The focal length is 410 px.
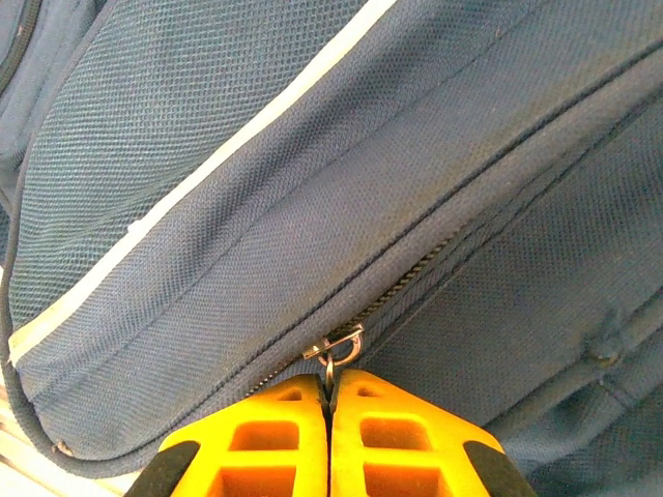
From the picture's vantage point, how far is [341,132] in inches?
4.52

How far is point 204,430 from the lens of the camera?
66 millimetres

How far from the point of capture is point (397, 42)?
0.358ft

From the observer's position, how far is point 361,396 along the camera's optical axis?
0.081 meters

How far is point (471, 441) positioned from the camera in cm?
6.3

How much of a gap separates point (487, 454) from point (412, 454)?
11 mm

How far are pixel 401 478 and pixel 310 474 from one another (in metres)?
0.014

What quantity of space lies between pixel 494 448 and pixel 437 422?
1.0cm

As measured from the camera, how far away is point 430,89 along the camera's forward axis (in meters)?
0.111

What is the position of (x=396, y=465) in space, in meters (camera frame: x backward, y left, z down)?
(-0.058, -0.009, 0.032)

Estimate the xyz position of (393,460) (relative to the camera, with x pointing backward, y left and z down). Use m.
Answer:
(-0.059, -0.009, 0.031)

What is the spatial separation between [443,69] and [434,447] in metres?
0.094

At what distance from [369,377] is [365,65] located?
0.266 feet

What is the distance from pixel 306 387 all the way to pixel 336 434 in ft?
0.062

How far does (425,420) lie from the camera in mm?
70

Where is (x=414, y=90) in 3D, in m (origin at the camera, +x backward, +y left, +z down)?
(-0.111, -0.022, -0.043)

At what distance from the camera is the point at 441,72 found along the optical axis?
0.110m

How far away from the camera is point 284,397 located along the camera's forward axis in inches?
3.10
